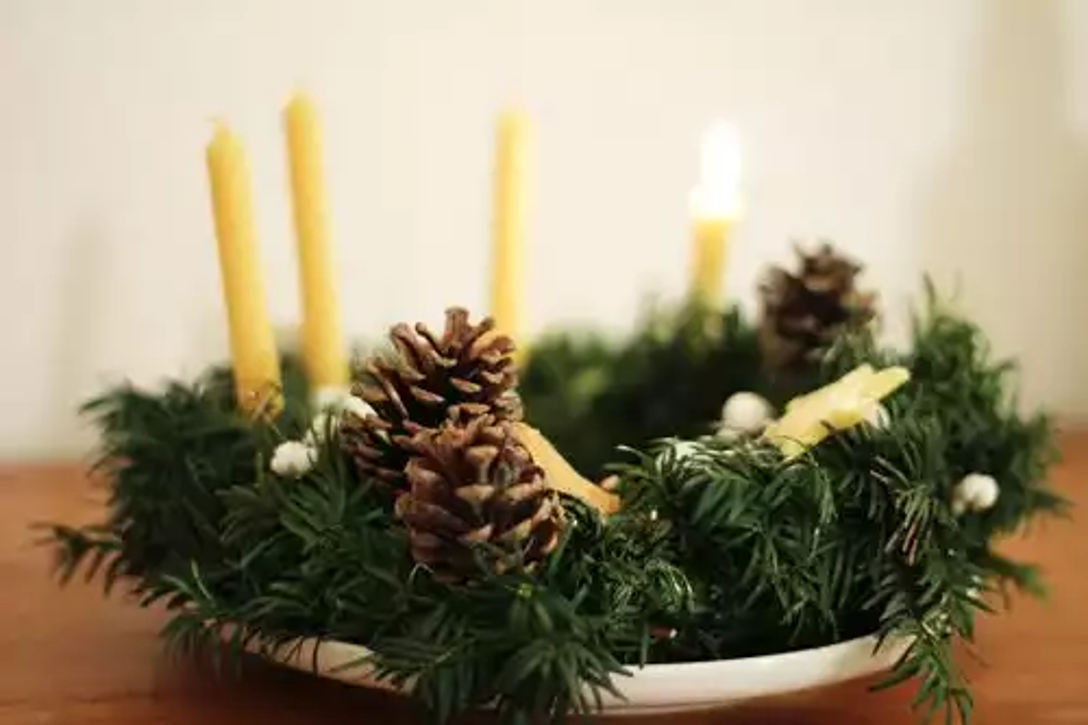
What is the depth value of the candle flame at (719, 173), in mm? It's 948 mm away.
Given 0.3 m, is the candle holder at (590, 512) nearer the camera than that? No
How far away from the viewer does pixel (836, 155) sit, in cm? Maybe 112.7 cm.
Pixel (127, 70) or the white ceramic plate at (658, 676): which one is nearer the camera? It looks like the white ceramic plate at (658, 676) is nearer.
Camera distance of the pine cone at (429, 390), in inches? I'd estimate 28.1 in.
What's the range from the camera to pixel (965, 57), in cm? 112.8 cm.
